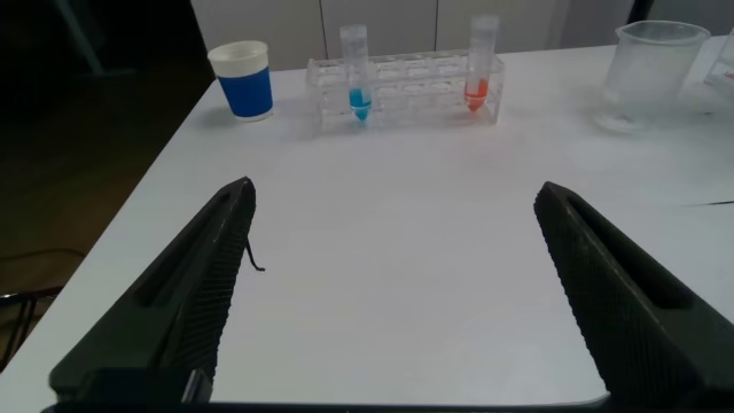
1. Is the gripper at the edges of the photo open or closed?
Open
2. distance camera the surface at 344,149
Roughly 17.8in.
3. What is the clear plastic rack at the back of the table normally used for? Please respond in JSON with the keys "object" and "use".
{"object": "clear plastic rack", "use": "holding tubes upright"}
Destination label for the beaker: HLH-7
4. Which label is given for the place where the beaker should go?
HLH-7
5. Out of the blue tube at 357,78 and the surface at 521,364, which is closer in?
The surface at 521,364.
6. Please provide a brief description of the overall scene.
A white table is viewed from between two dark gripper fingers. Towards the back stand a blue and white cup, a transparent rack with two tubes containing coloured contents, and a clear beaker. The middle of the table is largely empty, and the area to the left of the table is dark.
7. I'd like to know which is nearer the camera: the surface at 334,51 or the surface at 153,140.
The surface at 334,51.
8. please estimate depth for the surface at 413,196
Roughly 14.9in.
